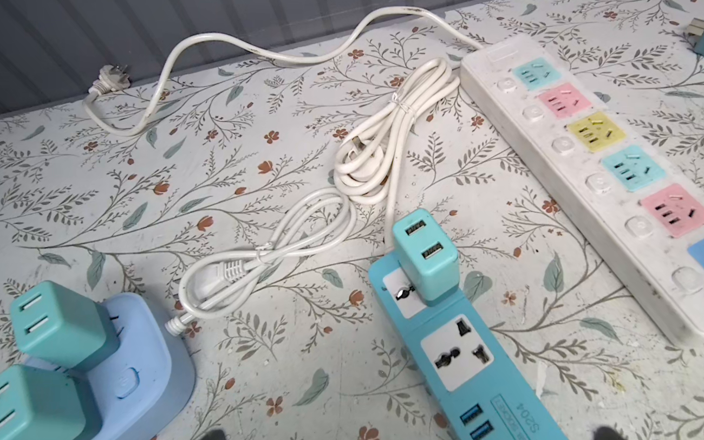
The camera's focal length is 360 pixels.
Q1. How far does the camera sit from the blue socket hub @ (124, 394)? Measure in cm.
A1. 25.3 centimetres

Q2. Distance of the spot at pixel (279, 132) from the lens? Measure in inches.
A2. 16.1 inches

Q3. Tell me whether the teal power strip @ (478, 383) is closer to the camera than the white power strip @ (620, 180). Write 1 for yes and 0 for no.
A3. 1

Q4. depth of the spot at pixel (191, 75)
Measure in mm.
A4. 506 millimetres

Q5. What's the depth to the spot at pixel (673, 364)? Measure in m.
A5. 0.199 metres

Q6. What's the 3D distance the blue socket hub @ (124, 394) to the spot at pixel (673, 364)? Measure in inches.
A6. 13.9 inches

